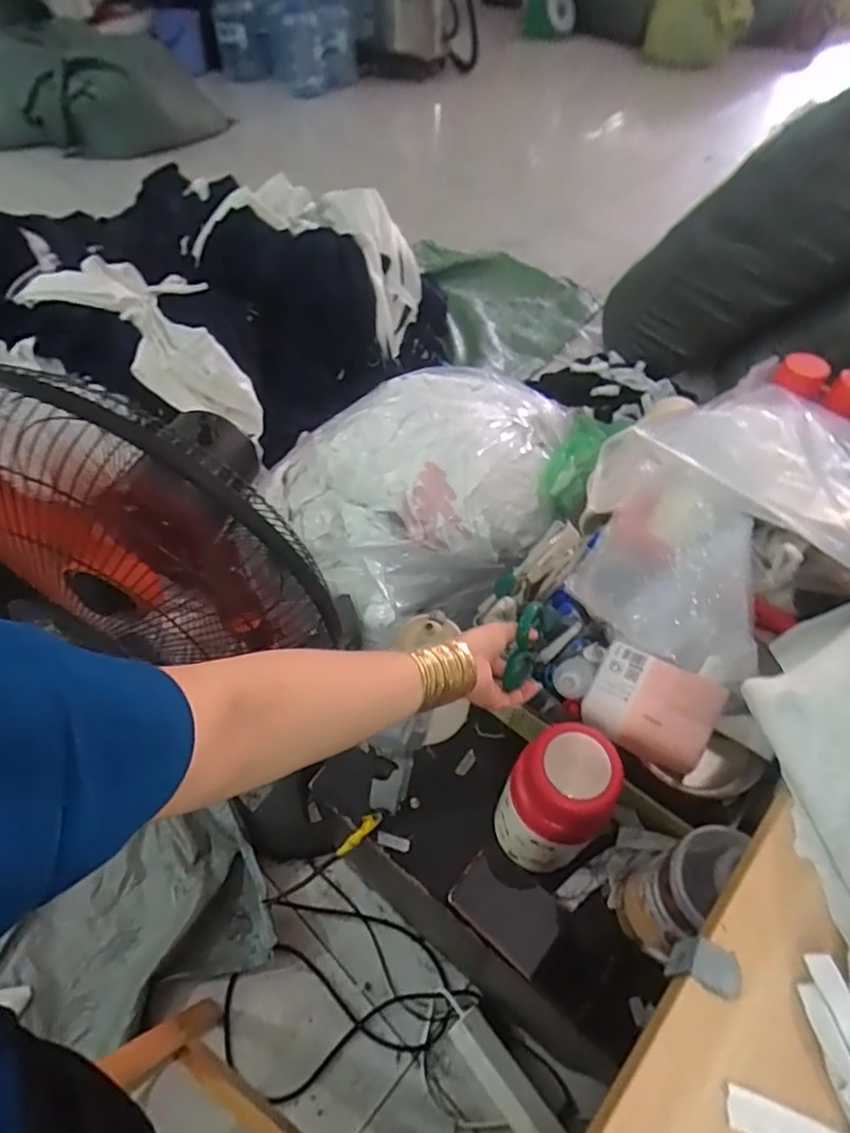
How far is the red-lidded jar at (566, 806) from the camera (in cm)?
60.8
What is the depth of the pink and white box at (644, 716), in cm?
62.3
